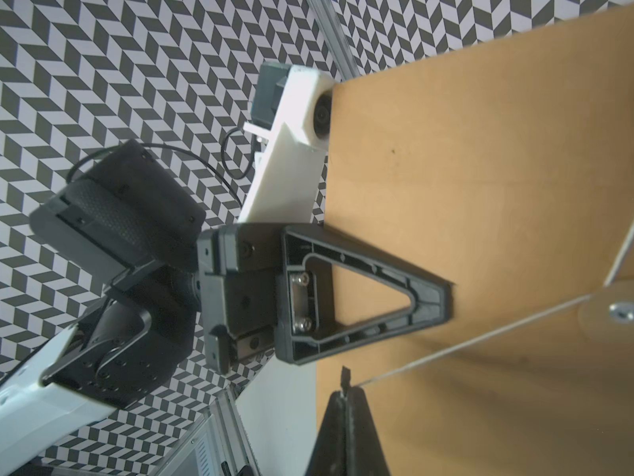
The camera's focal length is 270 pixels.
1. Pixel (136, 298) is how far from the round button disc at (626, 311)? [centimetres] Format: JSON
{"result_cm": 23.2}
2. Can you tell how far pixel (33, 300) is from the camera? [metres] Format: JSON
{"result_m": 0.466}
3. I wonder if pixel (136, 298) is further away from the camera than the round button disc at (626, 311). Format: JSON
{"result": true}
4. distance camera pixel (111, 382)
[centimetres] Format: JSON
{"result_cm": 18.7}
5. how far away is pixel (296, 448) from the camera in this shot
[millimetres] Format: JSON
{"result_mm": 496}
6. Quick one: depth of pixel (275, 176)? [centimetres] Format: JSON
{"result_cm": 14.3}
